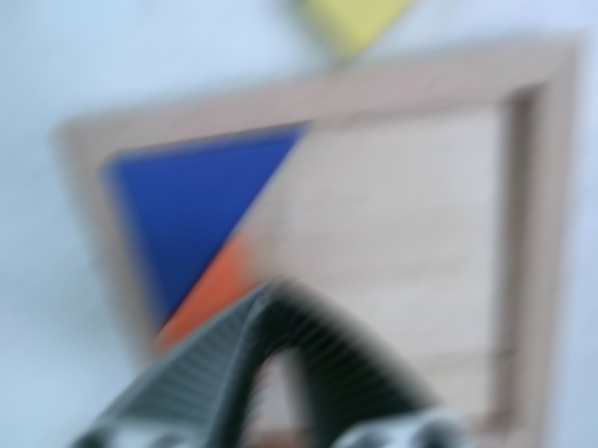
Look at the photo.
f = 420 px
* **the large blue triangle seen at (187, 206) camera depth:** 10.9cm.
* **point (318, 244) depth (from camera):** 11.8cm.
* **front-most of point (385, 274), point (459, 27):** Point (459, 27).
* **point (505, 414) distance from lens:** 14.3cm.
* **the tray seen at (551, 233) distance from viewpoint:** 11.1cm.
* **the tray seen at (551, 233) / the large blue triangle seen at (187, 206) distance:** 9.4cm.
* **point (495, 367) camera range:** 13.5cm.
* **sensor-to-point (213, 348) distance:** 10.1cm.
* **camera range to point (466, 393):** 14.0cm.
